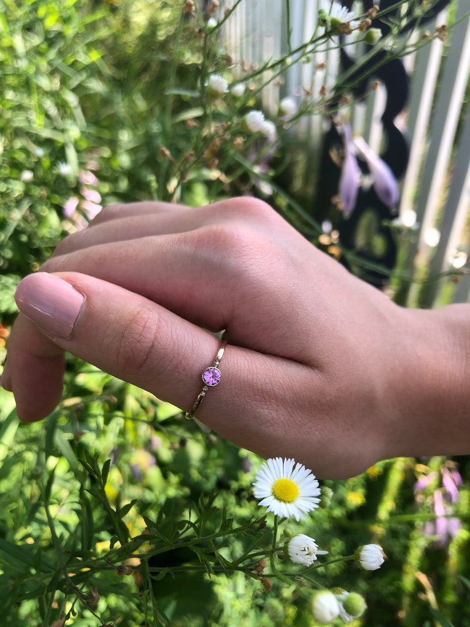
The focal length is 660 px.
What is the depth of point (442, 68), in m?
0.320
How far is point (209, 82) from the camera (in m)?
0.202
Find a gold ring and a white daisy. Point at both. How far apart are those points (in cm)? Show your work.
Gold ring: at (208, 380), depth ≈ 15.0 cm
White daisy: at (286, 488), depth ≈ 14.1 cm
Offset in the image plane ≈ 2.8 cm
Depth offset = 15.0 − 14.1 = 0.9 cm
Total distance = √(offset in the image plane² + depth offset²) = √(2.8² + 0.9²) = 2.9 cm
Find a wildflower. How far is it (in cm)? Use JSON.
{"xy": [349, 174], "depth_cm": 30.1}
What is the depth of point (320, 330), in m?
0.161
